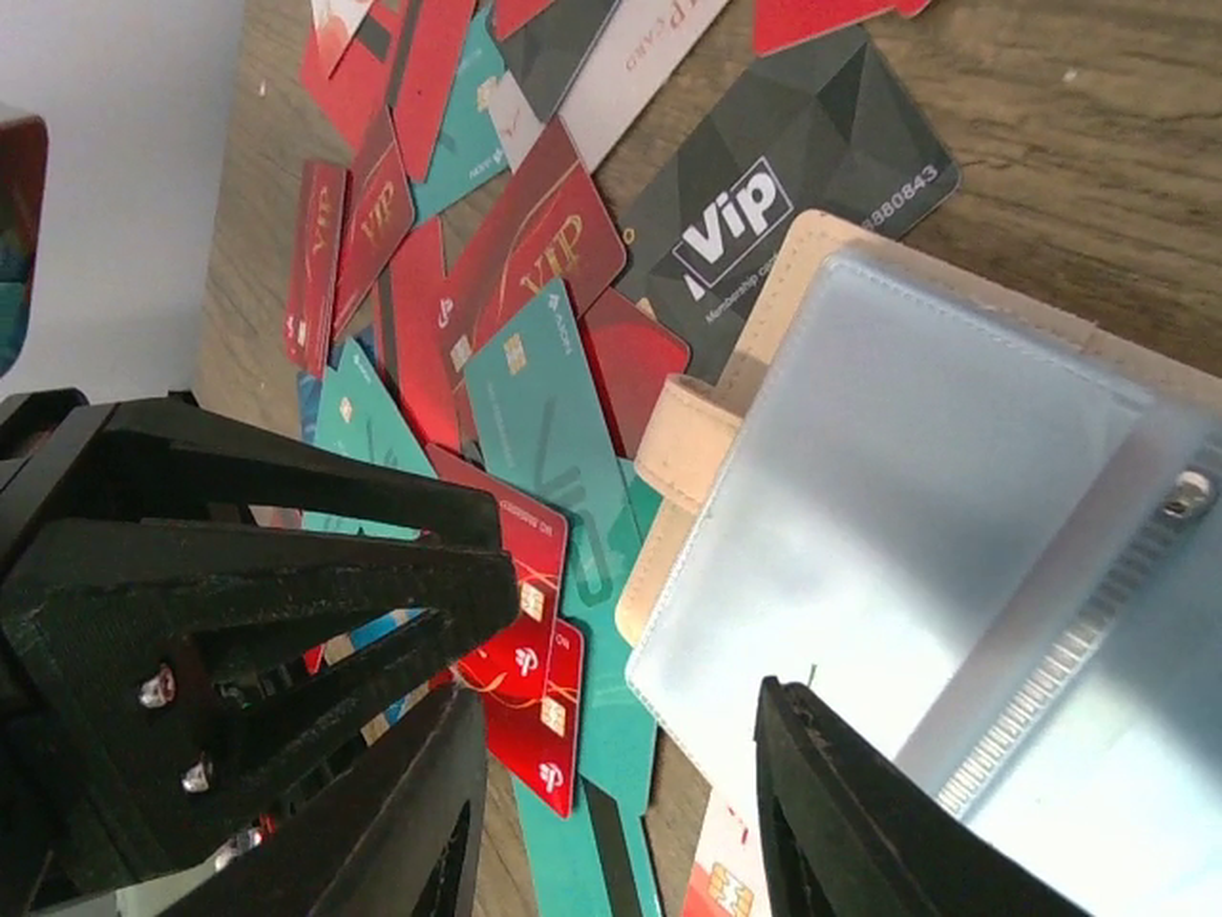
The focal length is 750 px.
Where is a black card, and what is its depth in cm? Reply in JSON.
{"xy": [816, 128], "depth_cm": 14.6}
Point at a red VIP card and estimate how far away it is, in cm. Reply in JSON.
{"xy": [634, 352], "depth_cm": 18.3}
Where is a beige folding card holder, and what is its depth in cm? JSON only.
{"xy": [697, 415], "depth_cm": 14.4}
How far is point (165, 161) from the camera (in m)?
0.478
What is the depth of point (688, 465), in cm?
14.6
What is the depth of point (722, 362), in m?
0.164
